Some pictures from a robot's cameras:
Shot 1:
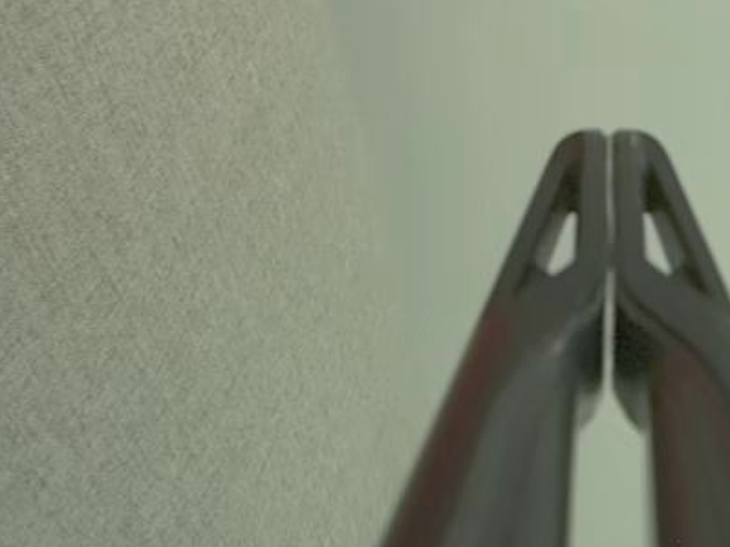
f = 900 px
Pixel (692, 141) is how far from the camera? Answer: About 0.752m
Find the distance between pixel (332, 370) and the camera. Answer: About 0.396m
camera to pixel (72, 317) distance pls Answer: About 0.241m
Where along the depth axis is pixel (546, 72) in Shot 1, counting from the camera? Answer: About 0.749m
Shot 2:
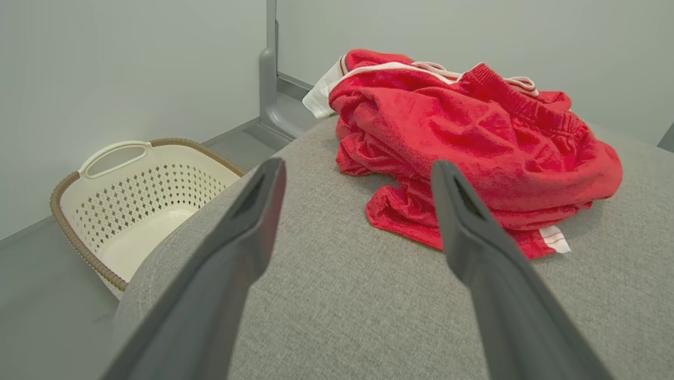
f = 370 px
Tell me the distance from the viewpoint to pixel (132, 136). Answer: About 0.637m
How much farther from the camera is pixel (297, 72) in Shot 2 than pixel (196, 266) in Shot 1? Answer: 0.774m
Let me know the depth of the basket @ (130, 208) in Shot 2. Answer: About 0.695m
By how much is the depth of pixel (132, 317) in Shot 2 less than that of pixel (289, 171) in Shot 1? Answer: 0.120m
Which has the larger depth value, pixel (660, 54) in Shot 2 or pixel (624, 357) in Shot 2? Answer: Pixel (660, 54) in Shot 2
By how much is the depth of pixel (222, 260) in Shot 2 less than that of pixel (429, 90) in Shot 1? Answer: 0.716m
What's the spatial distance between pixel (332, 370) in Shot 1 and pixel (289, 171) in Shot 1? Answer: About 0.092m
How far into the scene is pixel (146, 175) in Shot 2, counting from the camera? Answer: About 0.686m
